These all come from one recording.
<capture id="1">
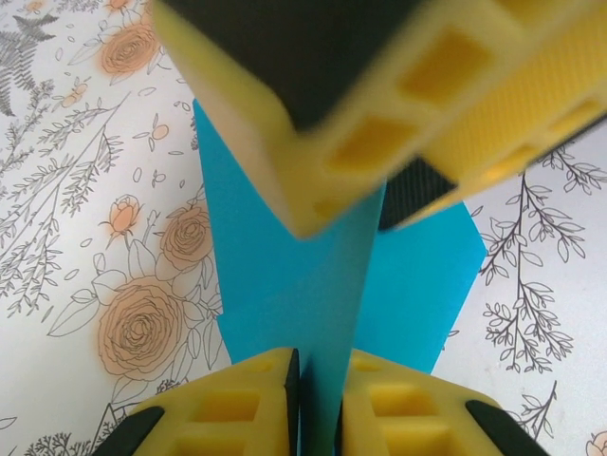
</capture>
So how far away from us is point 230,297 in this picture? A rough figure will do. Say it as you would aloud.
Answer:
fourteen centimetres
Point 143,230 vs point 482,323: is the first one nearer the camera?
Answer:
no
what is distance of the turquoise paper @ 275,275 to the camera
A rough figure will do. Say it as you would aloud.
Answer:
thirteen centimetres
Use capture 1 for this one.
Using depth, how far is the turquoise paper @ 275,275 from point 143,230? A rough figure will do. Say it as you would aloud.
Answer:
eight centimetres
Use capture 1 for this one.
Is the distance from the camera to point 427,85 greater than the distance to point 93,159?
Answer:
no
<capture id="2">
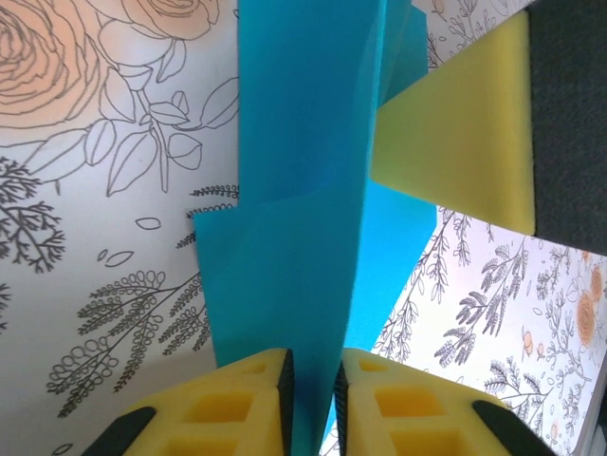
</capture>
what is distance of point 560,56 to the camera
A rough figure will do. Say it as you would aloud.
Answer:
six centimetres
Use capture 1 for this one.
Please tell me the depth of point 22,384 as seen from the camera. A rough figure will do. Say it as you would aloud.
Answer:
fifteen centimetres
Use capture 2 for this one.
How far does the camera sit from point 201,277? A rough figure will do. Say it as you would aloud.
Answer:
nine centimetres
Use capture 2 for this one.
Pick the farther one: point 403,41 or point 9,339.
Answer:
point 403,41
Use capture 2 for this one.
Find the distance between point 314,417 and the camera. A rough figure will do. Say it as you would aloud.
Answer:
nine centimetres
